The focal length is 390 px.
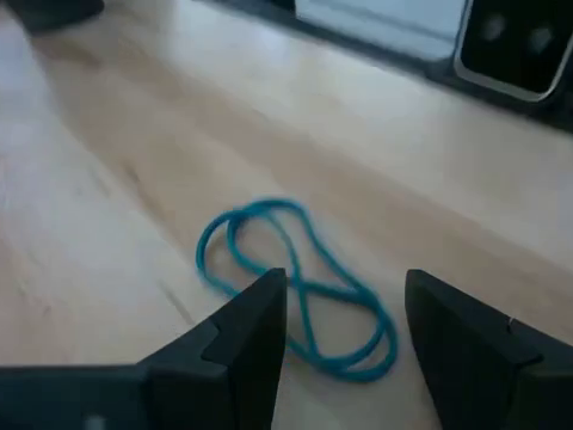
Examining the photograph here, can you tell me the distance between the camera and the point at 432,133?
165mm

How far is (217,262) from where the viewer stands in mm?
134

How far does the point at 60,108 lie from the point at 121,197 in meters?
0.096

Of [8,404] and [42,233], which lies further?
[42,233]

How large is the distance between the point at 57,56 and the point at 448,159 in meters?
0.263

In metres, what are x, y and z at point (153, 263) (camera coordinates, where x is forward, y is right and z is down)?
(0.138, -0.046, 0.017)

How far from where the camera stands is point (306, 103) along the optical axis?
0.634 ft

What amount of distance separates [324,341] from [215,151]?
0.338 feet

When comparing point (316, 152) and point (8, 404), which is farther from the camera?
point (316, 152)

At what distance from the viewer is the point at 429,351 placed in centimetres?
8.7

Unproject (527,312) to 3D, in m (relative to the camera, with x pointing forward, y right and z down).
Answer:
(0.105, 0.068, 0.028)

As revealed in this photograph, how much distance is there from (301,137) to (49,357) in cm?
12.3

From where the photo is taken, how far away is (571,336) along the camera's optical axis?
0.322 ft

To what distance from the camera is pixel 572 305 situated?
0.104 m

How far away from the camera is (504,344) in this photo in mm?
62

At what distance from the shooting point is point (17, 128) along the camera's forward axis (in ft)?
0.699

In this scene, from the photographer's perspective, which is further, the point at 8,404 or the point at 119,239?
the point at 119,239

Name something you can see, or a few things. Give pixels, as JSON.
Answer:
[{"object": "teal rubber band", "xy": [273, 206]}]
